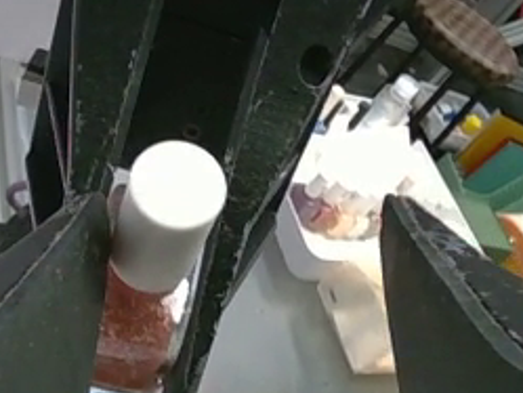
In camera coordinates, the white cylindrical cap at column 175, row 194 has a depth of 13.6 centimeters.
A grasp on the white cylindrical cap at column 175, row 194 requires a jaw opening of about 1.6 centimeters.
